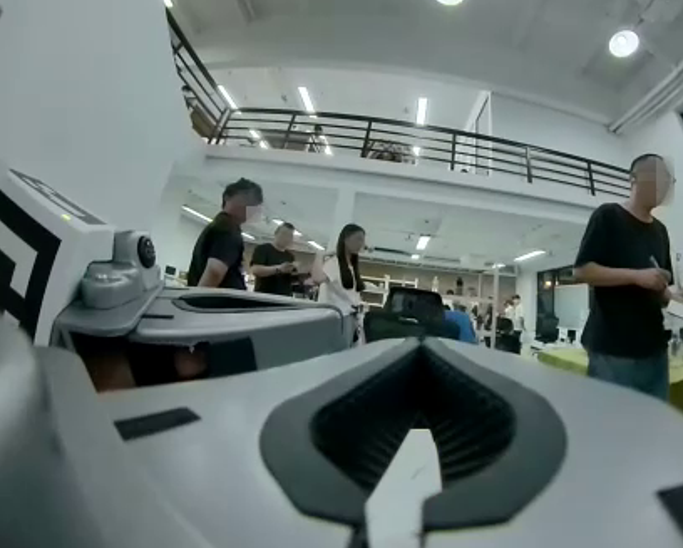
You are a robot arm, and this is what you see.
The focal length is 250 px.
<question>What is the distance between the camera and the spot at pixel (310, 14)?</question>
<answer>roughly 12.3 ft</answer>
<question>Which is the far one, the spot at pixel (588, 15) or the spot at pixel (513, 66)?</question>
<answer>the spot at pixel (513, 66)</answer>
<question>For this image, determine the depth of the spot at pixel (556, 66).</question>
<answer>roughly 8.7 ft</answer>
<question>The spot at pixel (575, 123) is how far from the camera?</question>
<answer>roughly 9.7 ft</answer>
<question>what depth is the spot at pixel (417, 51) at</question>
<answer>roughly 11.1 ft</answer>
